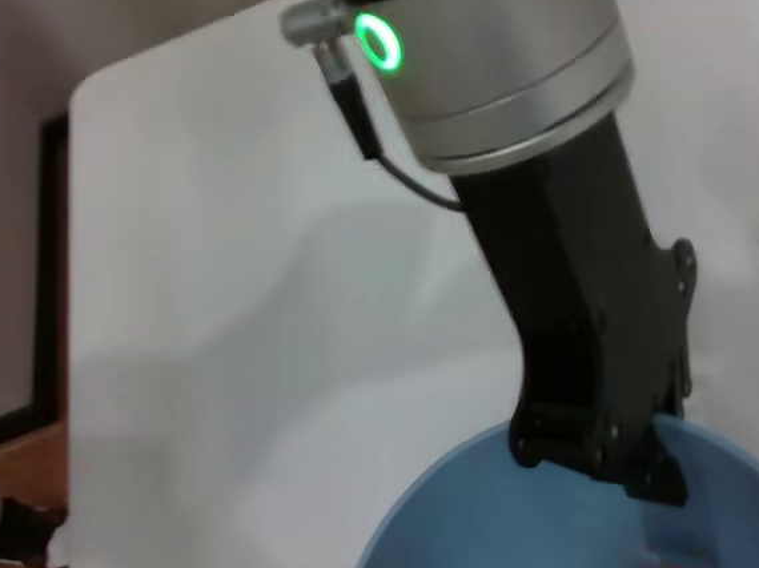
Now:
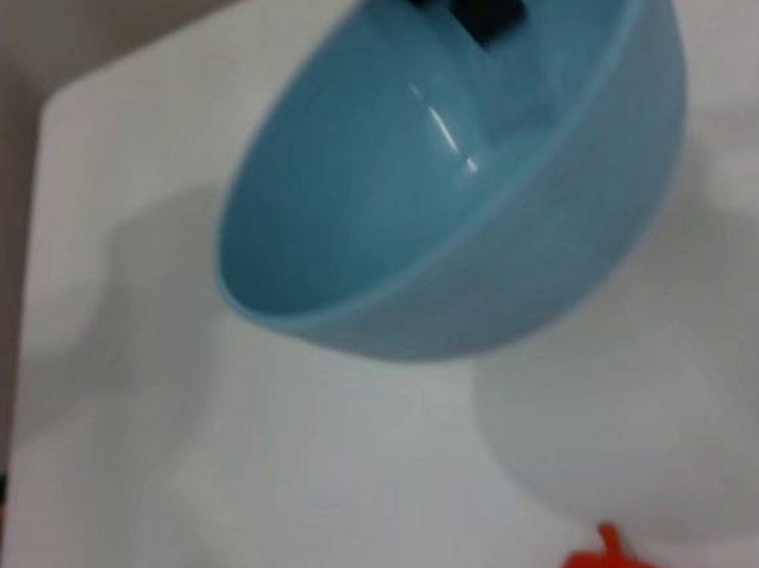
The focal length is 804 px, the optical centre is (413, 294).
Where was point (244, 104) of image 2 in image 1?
[280, 120]
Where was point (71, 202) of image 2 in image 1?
[104, 210]
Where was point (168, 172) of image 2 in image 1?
[205, 188]
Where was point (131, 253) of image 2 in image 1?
[173, 274]
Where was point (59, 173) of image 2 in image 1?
[88, 176]
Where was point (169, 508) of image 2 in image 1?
[233, 548]
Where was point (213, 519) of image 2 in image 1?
[278, 563]
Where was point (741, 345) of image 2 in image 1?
out of view
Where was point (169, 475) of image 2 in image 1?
[230, 514]
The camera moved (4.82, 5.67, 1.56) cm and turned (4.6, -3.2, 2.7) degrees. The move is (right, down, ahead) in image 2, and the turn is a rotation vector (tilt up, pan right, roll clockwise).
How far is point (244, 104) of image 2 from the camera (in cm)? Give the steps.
Same point in image 1: (280, 120)
Lens distortion: small
Without the rotation = (280, 120) rotated by (-4.6, 3.2, -2.7) degrees = (321, 193)
Parallax in y = 193 - 104 = 89 px
Pixels from centre = 193 - 294 = -101 px
Depth = (focal length * move down - pixels from centre * move ahead) / parallax = (804 * 5.67 - (-101) * 1.56) / 89 = (4558.68 - (-157.56)) / 89 = 4716.24 / 89 = 53.0 cm
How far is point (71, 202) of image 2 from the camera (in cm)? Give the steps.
Same point in image 1: (104, 210)
Lens distortion: small
Without the rotation = (104, 210) rotated by (-4.6, 3.2, -2.7) degrees = (154, 289)
Parallax in y = 289 - 202 = 87 px
Pixels from centre = 289 - 294 = -5 px
Depth = (focal length * move down - pixels from centre * move ahead) / parallax = (804 * 5.67 - (-5) * 1.56) / 87 = (4558.68 - (-7.8)) / 87 = 4566.48 / 87 = 52.5 cm
